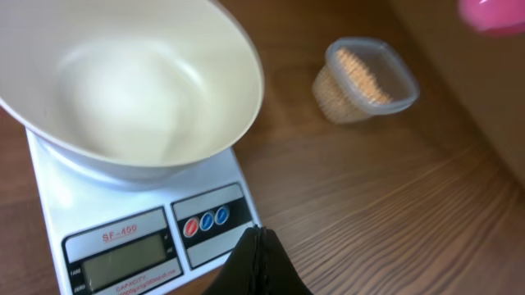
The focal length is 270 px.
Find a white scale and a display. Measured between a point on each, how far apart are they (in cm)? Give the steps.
White scale: at (139, 240), depth: about 19.5 cm
Display: at (125, 260), depth: about 18.6 cm
Gap across the image: about 1.3 cm
Depth gap = 19.5 - 18.6 = 0.9 cm
Distance = sqrt(gap across the image^2 + depth gap^2) = sqrt(1.3^2 + 0.9^2) = 1.6 cm
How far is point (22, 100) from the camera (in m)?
0.148
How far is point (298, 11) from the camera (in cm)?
50.1
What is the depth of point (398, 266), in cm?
32.9
